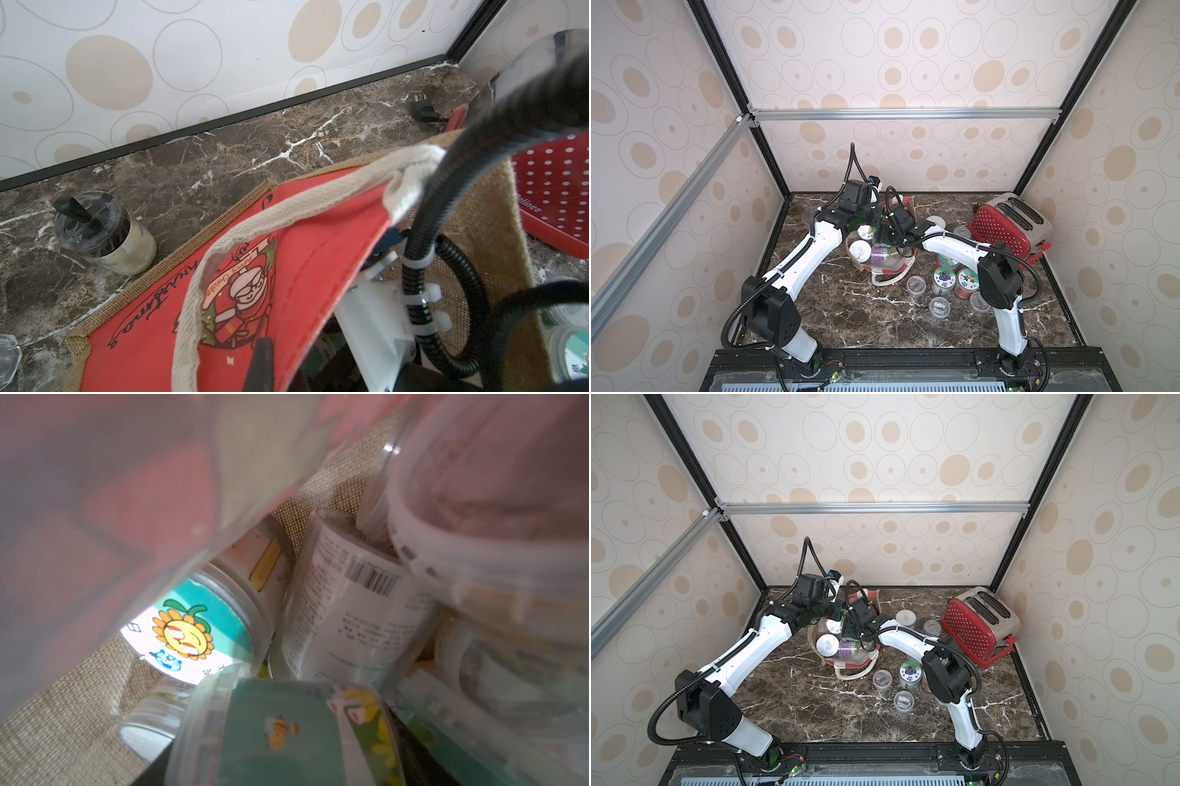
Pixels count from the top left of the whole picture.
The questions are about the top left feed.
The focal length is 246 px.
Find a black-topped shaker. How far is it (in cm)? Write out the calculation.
Location: (104, 234)
Endpoints: (87, 261), (119, 205)
Span in the image = √((119 − 87)² + (261 − 205)²) = 64 px
Physical span ≈ 6.3 cm
Distance = focal length × physical span / span in the image = 246 × 6.3 / 64 = 24.2 cm
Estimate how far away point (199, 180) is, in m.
0.404
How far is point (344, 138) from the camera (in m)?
0.467
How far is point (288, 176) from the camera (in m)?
0.420
